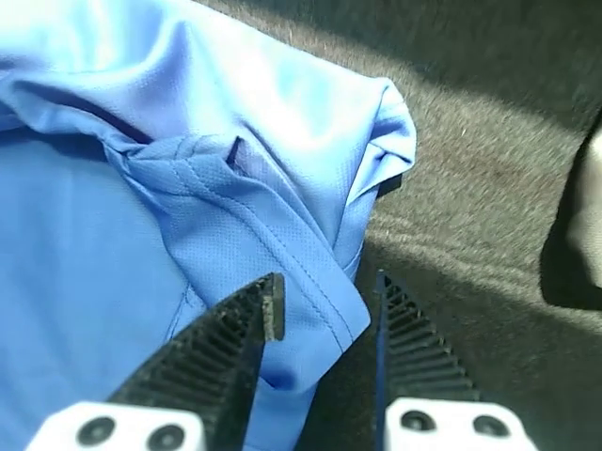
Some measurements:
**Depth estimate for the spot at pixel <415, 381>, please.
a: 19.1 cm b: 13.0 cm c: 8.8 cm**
c: 8.8 cm

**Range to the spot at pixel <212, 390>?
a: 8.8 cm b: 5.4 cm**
a: 8.8 cm

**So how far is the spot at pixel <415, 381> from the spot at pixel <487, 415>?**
1.5 cm

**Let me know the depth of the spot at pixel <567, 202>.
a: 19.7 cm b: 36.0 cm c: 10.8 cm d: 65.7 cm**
a: 19.7 cm

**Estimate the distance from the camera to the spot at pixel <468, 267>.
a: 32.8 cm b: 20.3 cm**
b: 20.3 cm

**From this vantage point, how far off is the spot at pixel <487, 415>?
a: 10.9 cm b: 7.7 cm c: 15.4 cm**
b: 7.7 cm

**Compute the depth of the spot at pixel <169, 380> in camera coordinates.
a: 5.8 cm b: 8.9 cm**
b: 8.9 cm

